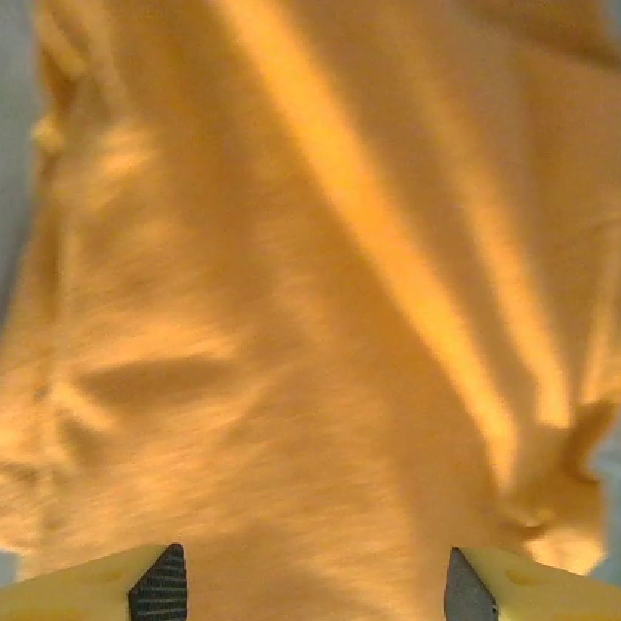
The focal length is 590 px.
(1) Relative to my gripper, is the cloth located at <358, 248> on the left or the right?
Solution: Right, as far as I can tell.
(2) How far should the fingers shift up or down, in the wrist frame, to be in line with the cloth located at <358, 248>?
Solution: I'd say 2.2 cm up.
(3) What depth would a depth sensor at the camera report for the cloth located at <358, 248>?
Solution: Depth: 15.4 cm.
